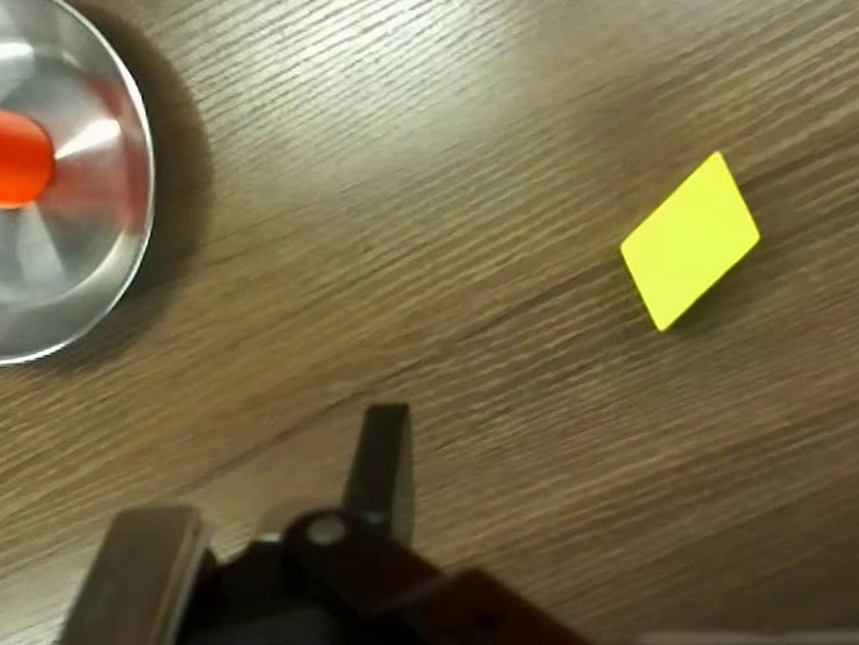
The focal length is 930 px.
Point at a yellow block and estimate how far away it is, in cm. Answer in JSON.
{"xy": [695, 237], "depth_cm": 29.8}
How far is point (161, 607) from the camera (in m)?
0.10
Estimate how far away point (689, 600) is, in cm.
32.7
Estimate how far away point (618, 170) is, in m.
0.31
